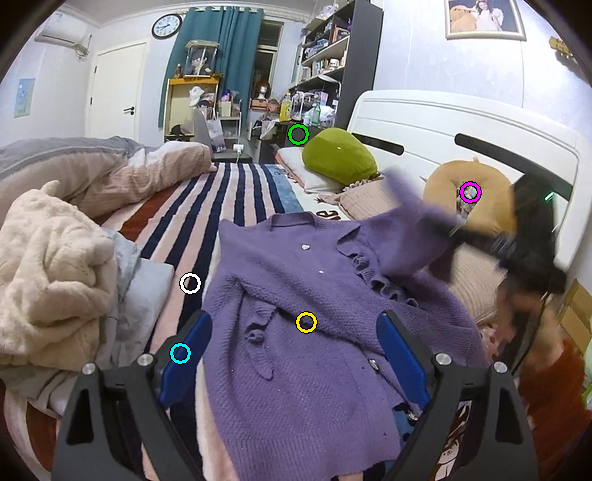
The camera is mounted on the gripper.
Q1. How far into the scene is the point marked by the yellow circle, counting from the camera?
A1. 12.4 inches

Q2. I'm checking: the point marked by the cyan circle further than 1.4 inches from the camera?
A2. yes

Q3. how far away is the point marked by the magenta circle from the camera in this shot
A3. 22.5 inches

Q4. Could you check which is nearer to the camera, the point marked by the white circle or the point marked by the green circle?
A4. the point marked by the white circle

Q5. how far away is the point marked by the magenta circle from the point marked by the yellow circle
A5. 27.1 inches

